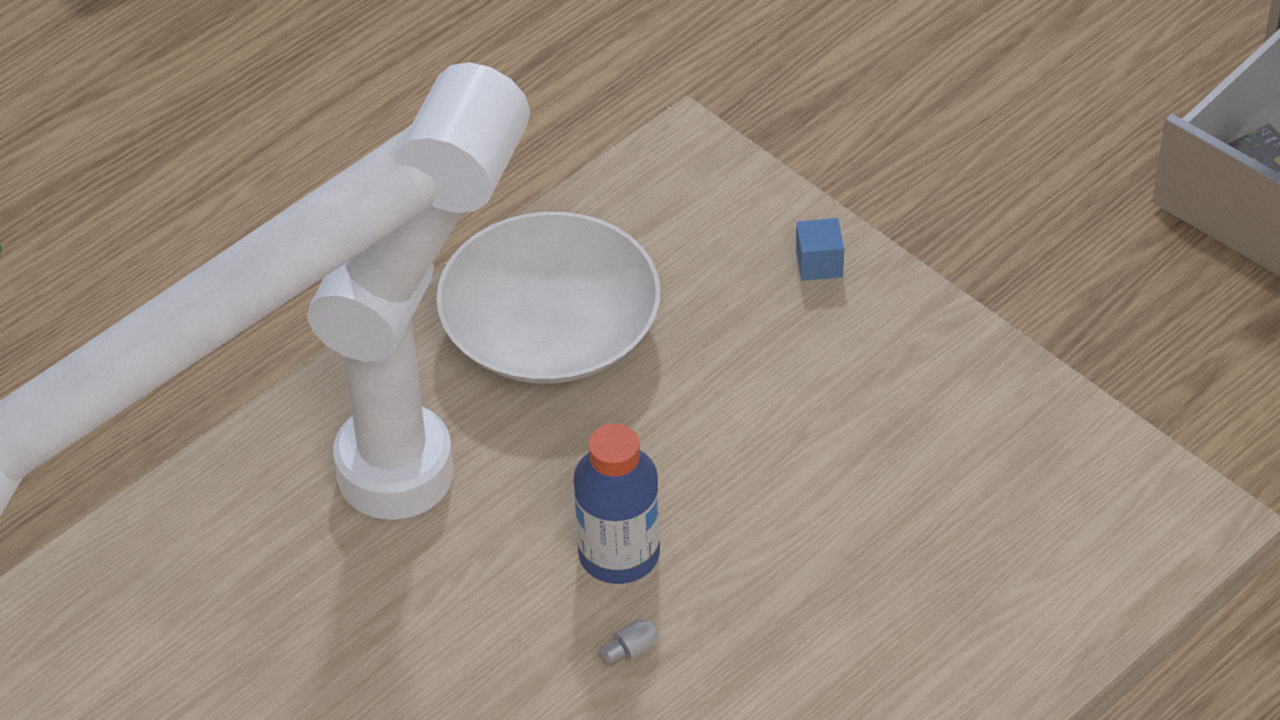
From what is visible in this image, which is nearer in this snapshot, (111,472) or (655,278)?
(655,278)

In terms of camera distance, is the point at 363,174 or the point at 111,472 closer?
the point at 363,174

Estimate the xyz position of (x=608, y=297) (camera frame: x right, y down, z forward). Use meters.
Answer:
(-0.021, -0.041, 2.029)

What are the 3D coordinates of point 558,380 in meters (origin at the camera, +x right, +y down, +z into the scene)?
(-0.052, 0.013, 1.952)

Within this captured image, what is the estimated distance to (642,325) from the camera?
1988 millimetres

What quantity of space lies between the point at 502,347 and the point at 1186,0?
168.6cm

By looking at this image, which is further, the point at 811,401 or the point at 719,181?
the point at 719,181

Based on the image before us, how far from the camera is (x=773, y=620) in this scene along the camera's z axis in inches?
73.41

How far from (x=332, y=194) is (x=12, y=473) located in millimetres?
248

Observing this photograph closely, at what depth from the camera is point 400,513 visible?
191.3 centimetres

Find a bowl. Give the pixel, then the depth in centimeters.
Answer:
[548, 296], 203.5 centimeters

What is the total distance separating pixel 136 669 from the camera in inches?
72.91

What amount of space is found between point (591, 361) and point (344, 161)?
1401 mm

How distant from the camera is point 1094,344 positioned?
3.151 m

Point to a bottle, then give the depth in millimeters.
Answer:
(617, 507), 1828 millimeters

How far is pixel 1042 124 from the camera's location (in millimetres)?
3359

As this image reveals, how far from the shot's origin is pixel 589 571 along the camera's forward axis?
188.8cm

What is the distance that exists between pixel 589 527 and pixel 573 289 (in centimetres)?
23.9

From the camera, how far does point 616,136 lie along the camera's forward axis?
336.2 centimetres
